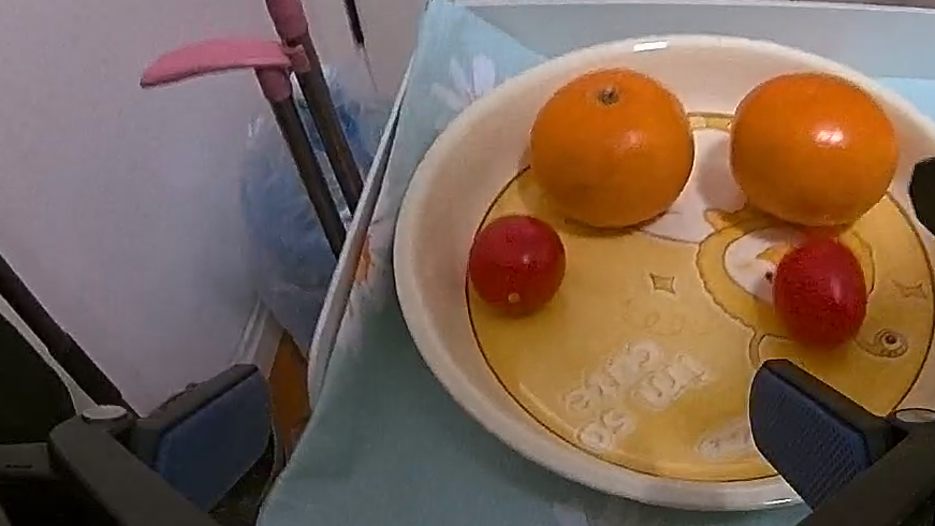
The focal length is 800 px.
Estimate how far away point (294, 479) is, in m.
0.21
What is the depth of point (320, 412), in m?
0.22
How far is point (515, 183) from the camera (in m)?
0.30
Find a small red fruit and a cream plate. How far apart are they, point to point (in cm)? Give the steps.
Small red fruit: at (516, 263), depth ≈ 25.0 cm
Cream plate: at (624, 384), depth ≈ 24.0 cm
Difference in the image plane ≈ 4.9 cm
Depth difference = 25.0 − 24.0 = 1.0 cm
Total distance = √(difference in the image plane² + depth difference²) = √(4.9² + 1.0²) = 5.0 cm
